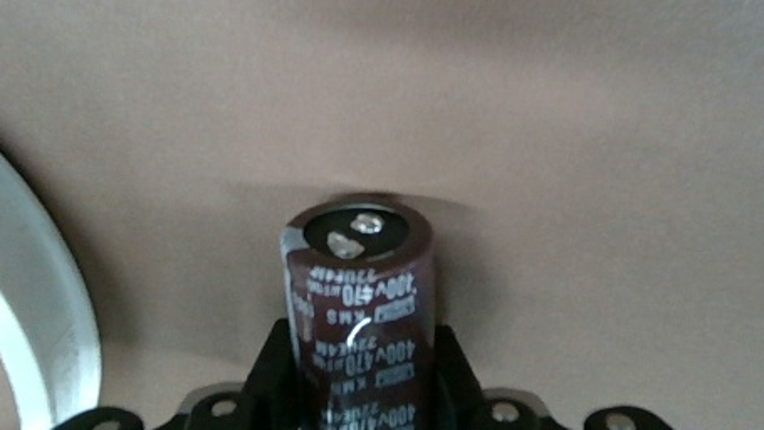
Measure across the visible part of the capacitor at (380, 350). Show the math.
True size ≈ 2.7 cm
Endpoints: (294, 359), (432, 346)
Apparent size = √((432 − 294)² + (359 − 346)²) = 139 px
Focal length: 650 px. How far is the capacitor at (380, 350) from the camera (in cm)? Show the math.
Depth = focal length × true size ÷ apparent size = 650 × 2.7 ÷ 139 = 12.6 cm
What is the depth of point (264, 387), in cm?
12.8
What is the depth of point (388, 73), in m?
0.134
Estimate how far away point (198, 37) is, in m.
0.134
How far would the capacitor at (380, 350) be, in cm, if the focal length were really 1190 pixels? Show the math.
Depth = focal length × true size ÷ apparent size = 1190 × 2.7 ÷ 139 = 23.1 cm
